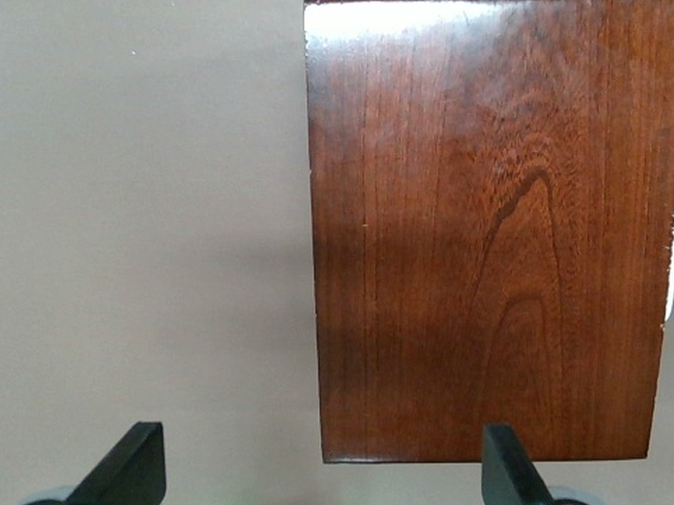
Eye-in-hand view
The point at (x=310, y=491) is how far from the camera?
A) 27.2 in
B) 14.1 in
A) 27.2 in
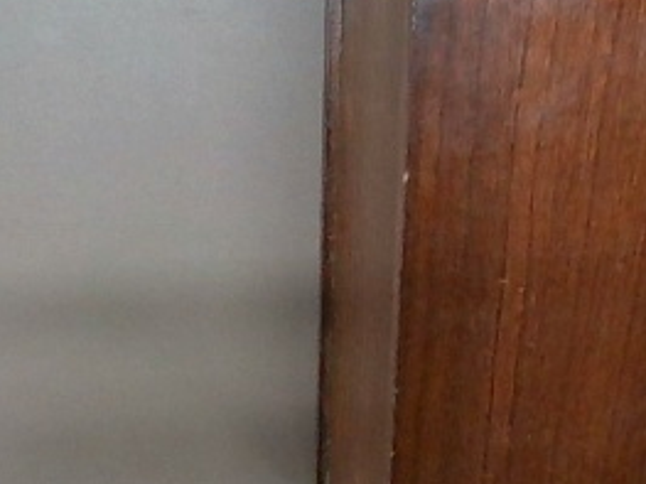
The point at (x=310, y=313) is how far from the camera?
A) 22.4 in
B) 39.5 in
A) 22.4 in
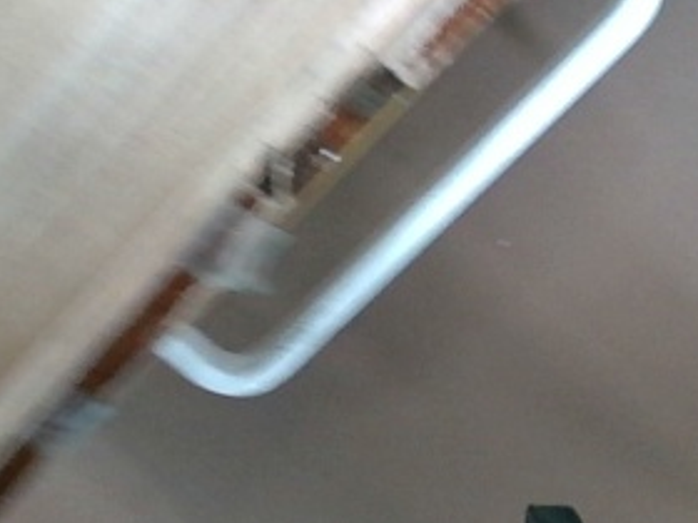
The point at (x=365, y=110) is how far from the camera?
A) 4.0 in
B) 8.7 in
B) 8.7 in
